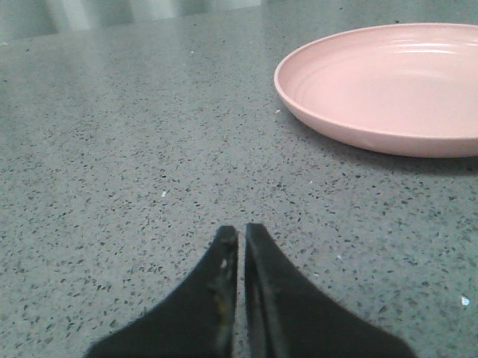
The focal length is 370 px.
(1) I'm trying to figure out how much farther back the spot at (426, 31) is than the spot at (438, 281). Any idea (centimeters)? Format: JSON
Solution: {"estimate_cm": 17.0}
(2) The spot at (426, 31) to the pink plate at (388, 86), how far (centimeters)? Format: JSON
Solution: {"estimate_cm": 7.2}
(3) I want to know how far the spot at (251, 160) is from the camera. [centimeters] Format: JSON
Solution: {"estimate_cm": 23.3}
(4) Length of the straight line joining the spot at (372, 175) and the spot at (334, 282) (centimeters)? Format: JSON
Solution: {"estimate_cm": 7.9}
(5) In this picture, how far from the camera is the pink plate at (388, 86) (centimeters)? Format: JSON
Solution: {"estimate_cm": 29.3}
(6) For the spot at (12, 100) and the spot at (372, 175), how much farther from the camera is the first (centimeters)? Format: JSON
Solution: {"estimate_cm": 15.7}
(7) how far away is the spot at (12, 100) from the spot at (375, 46)
[centimeters] Format: JSON
Solution: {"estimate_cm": 34.8}
